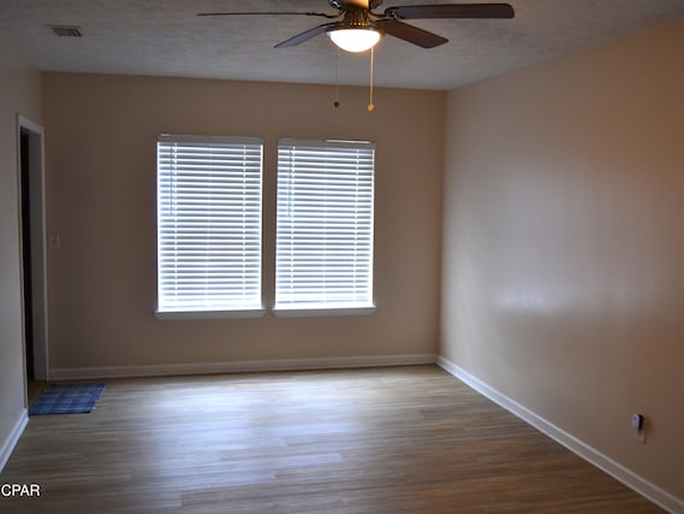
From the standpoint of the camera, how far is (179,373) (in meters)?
5.31

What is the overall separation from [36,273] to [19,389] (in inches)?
47.3

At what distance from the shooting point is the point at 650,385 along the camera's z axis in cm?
329

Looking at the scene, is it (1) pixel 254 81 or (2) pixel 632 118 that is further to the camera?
(1) pixel 254 81

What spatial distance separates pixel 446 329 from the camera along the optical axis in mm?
5714

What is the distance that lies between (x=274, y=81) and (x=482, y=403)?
10.3 ft

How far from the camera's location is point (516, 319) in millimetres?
4532

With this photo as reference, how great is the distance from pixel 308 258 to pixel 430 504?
2.77m

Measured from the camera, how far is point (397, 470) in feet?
11.6

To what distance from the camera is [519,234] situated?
4.45 m

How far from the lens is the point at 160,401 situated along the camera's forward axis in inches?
183

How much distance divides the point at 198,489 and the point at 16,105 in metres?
2.70

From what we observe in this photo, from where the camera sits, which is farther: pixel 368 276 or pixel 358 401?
pixel 368 276

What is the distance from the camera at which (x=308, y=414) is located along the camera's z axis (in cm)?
441

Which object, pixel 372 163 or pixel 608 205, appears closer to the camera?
pixel 608 205

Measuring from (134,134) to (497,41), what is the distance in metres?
3.00

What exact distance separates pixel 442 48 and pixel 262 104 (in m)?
1.88

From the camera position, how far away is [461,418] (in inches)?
174

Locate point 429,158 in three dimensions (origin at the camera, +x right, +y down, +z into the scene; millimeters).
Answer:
(813, -913, 5689)

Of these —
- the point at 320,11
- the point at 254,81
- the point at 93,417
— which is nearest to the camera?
the point at 320,11

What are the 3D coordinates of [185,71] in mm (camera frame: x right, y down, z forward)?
(-1222, -1448, 4789)

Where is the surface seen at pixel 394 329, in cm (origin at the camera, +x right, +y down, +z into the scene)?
(50, 68, 577)

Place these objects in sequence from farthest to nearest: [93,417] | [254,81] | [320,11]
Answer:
[254,81], [93,417], [320,11]
